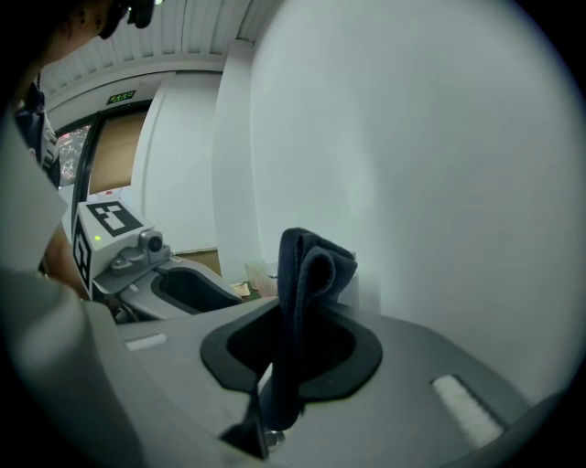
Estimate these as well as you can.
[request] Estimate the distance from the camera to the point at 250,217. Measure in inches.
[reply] 24.3 in.
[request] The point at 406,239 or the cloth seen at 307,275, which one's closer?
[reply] The cloth seen at 307,275.
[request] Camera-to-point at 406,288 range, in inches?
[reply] 5.2 in.
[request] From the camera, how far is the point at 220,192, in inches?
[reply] 22.2 in.
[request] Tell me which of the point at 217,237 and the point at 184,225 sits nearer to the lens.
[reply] The point at 217,237.
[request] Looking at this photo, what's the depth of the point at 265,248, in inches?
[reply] 22.7 in.
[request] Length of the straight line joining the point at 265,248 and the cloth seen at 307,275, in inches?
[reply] 20.2 in.
